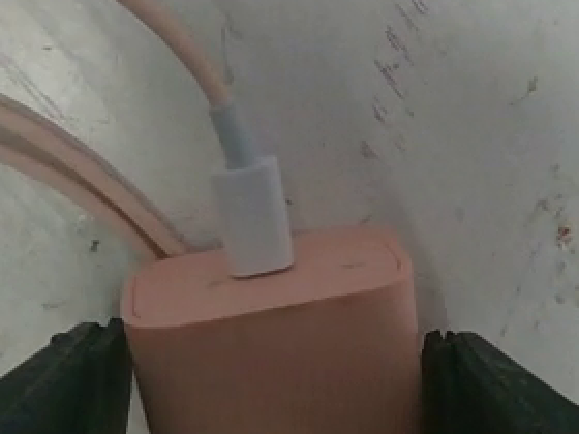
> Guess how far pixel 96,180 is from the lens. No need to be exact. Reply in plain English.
Somewhere near 14 cm.
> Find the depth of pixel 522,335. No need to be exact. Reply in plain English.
Estimated at 15 cm.
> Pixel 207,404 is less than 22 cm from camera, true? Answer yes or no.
yes
